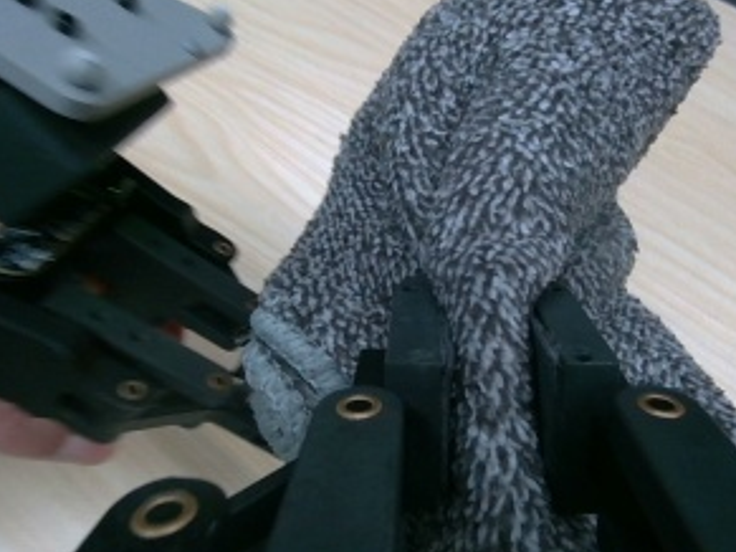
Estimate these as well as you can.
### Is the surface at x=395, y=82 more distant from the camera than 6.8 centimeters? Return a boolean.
true

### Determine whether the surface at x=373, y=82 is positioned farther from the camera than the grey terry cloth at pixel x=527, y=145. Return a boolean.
true

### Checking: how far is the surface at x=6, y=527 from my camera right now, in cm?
22 centimeters

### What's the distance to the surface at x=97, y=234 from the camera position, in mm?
158 millimeters

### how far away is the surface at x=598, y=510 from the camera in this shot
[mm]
73 millimeters

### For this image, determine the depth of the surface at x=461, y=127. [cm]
10 centimeters

